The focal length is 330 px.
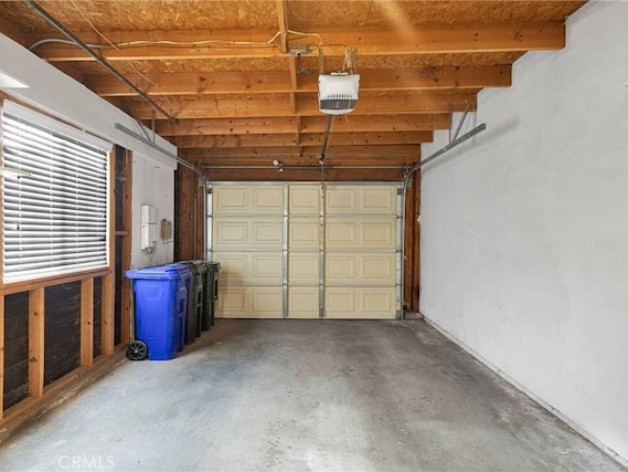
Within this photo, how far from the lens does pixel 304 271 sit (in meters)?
5.61

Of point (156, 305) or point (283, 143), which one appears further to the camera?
point (283, 143)

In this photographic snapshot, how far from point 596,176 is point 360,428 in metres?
2.29

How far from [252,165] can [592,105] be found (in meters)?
4.57

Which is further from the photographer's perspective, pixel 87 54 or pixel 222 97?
pixel 222 97

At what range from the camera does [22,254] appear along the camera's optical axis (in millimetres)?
2301

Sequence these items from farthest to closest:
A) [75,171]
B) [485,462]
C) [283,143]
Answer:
[283,143]
[75,171]
[485,462]

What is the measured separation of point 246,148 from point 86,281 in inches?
123

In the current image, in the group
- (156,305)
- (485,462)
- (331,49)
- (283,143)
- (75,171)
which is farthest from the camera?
(283,143)

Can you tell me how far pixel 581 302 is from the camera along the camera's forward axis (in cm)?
229

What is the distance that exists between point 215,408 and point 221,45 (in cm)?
274

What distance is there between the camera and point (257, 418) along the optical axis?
2390mm

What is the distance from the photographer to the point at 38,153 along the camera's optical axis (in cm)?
245

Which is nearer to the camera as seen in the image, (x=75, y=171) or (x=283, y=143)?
(x=75, y=171)

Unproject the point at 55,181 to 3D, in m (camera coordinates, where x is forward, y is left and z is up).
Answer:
(2.63, 2.12, 0.44)

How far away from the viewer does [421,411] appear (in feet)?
8.37

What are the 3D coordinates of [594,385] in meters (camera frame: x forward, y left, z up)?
(2.17, -1.80, -0.96)

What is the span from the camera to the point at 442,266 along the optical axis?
183 inches

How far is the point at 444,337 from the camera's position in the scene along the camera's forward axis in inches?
176

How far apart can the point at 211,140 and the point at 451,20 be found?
139 inches

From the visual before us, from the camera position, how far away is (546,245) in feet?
8.57

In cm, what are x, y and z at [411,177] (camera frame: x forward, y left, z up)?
(561, -164, 99)

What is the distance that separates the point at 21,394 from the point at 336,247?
421 centimetres
